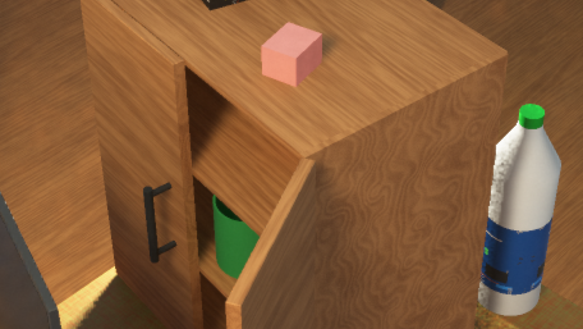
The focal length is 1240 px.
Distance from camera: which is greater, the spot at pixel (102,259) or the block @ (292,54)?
spot at pixel (102,259)
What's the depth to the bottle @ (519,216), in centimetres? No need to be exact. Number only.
156
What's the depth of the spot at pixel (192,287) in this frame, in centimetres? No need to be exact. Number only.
152
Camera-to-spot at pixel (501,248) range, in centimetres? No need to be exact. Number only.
160
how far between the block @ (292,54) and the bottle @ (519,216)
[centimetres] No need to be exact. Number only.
45
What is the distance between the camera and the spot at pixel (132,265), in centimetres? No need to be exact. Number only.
166
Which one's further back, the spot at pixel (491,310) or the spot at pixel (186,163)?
spot at pixel (491,310)
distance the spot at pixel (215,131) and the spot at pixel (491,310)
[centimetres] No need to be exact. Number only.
48
